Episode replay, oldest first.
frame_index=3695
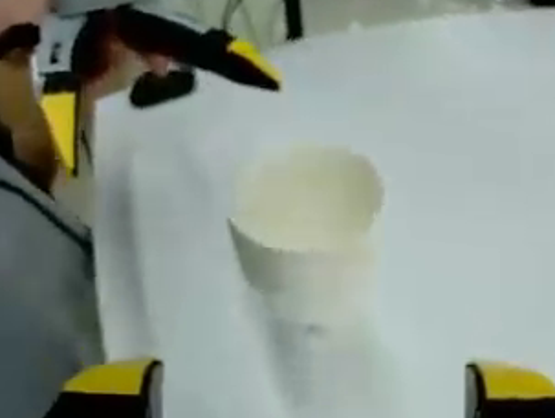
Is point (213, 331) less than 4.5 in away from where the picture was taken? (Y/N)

N.

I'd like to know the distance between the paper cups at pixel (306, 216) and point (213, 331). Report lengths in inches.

4.5 in.

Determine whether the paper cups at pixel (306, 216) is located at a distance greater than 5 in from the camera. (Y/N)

Y.

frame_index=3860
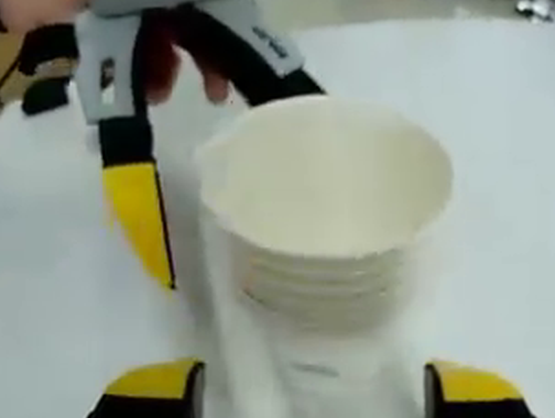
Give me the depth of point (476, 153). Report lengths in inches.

11.6 in.

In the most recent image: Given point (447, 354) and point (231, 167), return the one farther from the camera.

Point (447, 354).

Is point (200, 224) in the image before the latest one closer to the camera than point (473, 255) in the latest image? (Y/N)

N.

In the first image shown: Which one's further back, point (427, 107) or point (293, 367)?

Point (427, 107).

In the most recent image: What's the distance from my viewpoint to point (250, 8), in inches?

7.4 in.

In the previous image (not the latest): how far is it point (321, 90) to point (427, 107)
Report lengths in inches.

5.3 in.

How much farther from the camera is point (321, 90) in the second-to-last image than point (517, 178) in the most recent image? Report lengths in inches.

8.2 in.

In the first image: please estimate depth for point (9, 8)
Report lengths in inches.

8.7 in.

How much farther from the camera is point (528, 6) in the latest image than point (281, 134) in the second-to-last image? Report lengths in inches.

120.6 in.

